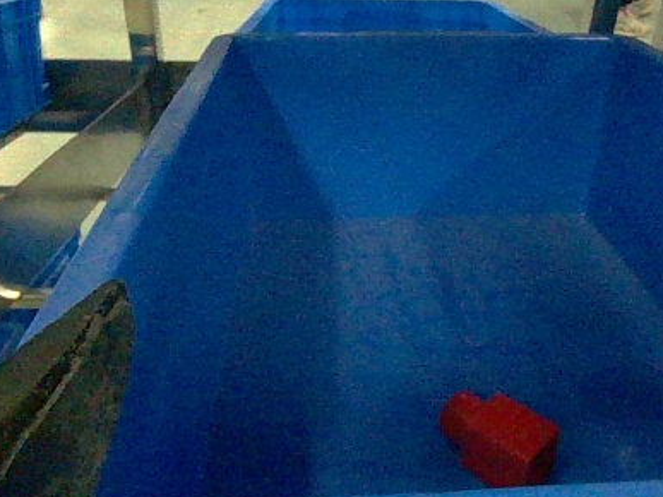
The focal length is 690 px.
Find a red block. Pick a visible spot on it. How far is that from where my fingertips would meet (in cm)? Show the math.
Where the fingertips would meet: at (411, 308), depth ≈ 10.1 cm
Red block: at (509, 444), depth ≈ 33.8 cm
Ahead = object depth − fingertip depth = 33.8 − 10.1 = 23.7 cm
Right of the fingertips ≈ 7.0 cm
Down from the fingertips ≈ 12.1 cm
Straight-line distance = √(ahead² + right² + down²) = √(23.7² + 7.0² + 12.1²) = 27.5 cm
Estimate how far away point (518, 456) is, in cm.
33.2
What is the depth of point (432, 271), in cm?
54.3
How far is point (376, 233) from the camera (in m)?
0.595
